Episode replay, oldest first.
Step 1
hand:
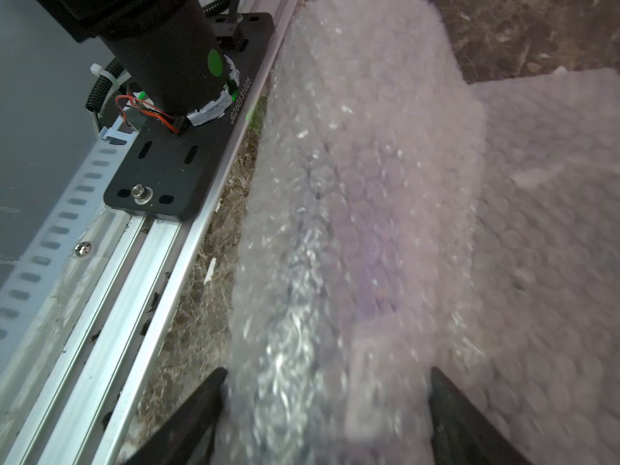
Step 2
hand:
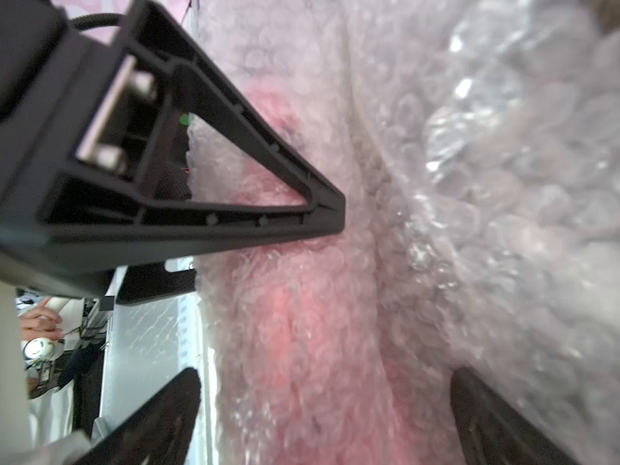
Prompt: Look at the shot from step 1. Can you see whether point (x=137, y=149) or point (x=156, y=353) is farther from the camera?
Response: Farther: point (x=137, y=149)

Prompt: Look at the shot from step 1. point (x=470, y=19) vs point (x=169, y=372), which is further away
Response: Point (x=470, y=19), it's more distant.

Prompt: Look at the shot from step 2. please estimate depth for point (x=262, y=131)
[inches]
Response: Close to 3.7 inches.

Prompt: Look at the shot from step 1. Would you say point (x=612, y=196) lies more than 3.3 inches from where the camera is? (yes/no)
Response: yes

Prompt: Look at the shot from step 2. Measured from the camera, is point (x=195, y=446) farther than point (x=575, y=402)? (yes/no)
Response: yes

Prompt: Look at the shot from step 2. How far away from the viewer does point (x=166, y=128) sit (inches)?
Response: Roughly 3.1 inches.

